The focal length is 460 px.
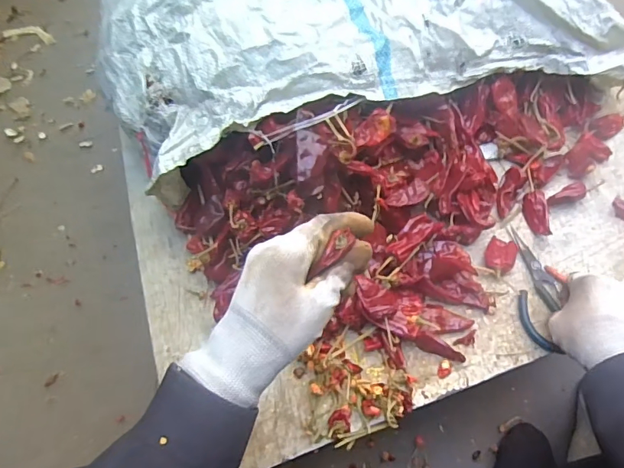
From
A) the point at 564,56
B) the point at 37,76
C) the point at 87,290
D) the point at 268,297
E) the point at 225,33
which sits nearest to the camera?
the point at 268,297

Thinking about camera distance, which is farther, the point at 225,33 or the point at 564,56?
the point at 564,56

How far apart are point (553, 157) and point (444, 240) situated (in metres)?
0.223

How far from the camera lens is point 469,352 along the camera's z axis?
51.9 centimetres

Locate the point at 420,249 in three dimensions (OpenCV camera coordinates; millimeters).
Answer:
(134, 19, 558)

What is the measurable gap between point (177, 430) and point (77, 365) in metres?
0.722

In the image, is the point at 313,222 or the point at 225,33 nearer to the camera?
the point at 313,222

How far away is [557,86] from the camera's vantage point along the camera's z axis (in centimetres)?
64.4

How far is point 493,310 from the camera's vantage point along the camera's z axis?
543 millimetres

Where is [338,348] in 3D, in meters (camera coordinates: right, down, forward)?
(0.031, 0.132, 0.526)

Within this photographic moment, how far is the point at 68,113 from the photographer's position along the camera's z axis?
118.0cm

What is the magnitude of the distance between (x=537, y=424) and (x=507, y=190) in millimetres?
415

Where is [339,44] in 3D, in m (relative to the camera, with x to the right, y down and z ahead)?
(0.032, -0.214, 0.517)

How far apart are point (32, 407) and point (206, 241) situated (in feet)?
1.742

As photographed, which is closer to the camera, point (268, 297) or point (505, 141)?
point (268, 297)

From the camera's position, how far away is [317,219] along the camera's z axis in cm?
33.9

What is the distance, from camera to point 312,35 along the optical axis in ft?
1.732

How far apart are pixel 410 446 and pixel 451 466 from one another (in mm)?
71

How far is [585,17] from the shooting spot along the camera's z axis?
574 mm

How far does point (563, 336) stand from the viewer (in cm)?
44.4

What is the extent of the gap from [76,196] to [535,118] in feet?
3.111

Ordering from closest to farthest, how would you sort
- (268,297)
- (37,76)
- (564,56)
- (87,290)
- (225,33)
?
(268,297) → (225,33) → (564,56) → (87,290) → (37,76)

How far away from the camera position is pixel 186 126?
54.7 centimetres
